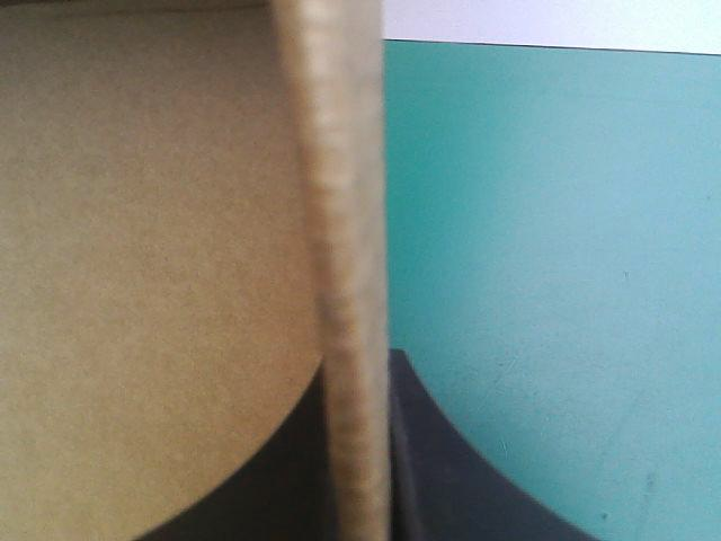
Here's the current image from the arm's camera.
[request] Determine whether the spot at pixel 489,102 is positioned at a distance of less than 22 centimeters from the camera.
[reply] no
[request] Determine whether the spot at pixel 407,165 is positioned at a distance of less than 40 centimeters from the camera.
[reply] no
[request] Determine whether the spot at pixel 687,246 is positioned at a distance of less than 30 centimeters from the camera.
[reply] no
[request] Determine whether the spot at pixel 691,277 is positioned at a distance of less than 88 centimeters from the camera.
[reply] yes
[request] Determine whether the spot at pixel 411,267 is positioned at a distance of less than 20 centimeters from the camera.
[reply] no
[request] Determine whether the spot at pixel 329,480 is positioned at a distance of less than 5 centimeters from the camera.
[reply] no
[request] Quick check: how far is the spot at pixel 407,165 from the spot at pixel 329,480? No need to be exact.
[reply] 47 centimeters
